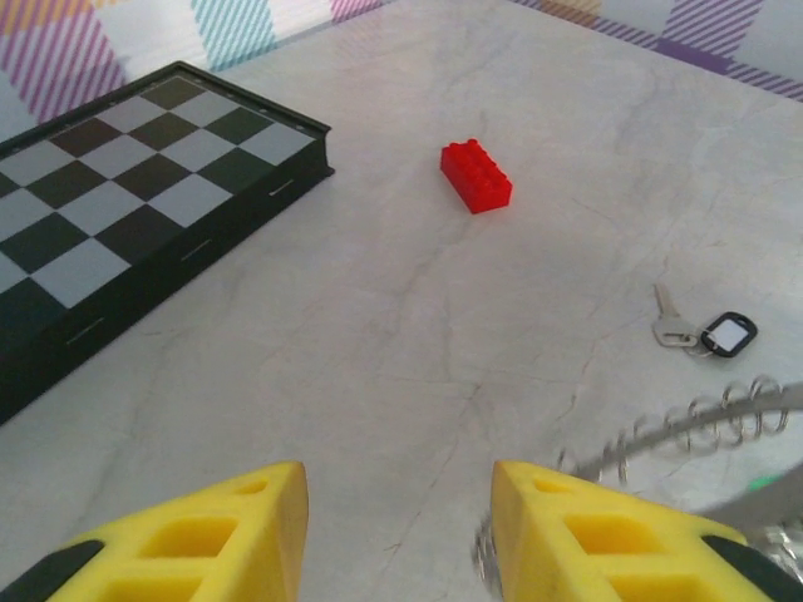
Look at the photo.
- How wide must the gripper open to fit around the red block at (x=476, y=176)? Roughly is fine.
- Approximately 4 cm.
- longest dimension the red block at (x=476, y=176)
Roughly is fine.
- Approximately 7 cm.
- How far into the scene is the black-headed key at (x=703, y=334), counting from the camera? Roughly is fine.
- Approximately 30 cm.
